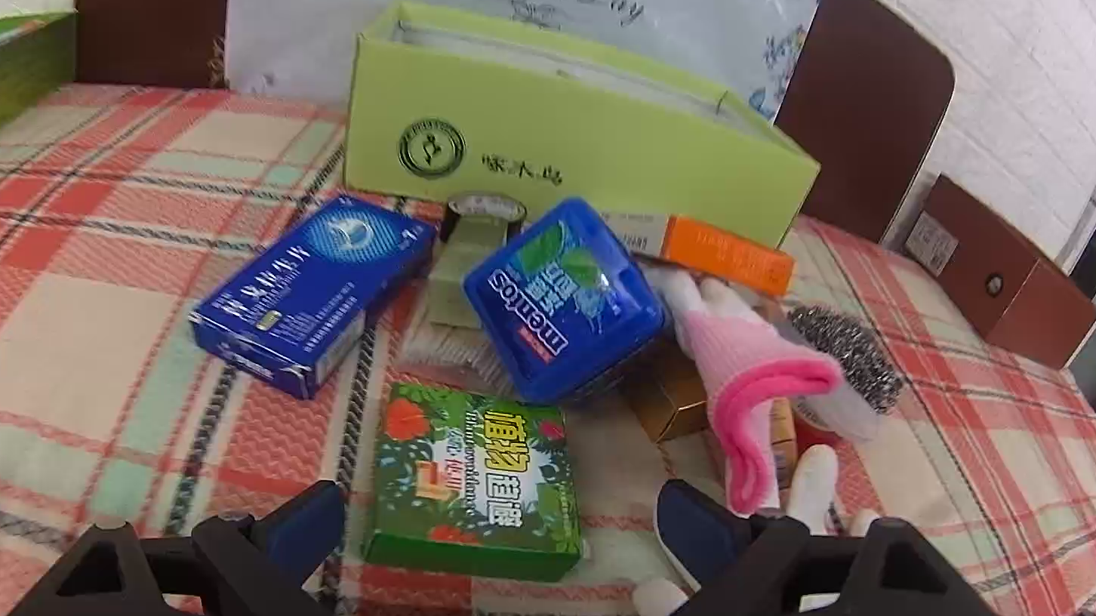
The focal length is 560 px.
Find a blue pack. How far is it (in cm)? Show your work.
Location: (564, 304)
Edge pixels: (500, 356), (630, 257)
Apparent span = √((630 - 500)² + (356 - 257)²) = 163 px
Real span ≈ 5.3 cm
Distance = focal length × real span / apparent span = 560 × 5.3 / 163 = 18.2 cm
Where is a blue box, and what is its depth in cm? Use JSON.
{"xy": [287, 318], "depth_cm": 19.3}
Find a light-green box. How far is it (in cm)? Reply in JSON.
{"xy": [463, 103], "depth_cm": 26.6}
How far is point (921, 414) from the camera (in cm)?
29.4
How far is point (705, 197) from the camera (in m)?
0.307
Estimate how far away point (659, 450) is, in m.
0.215
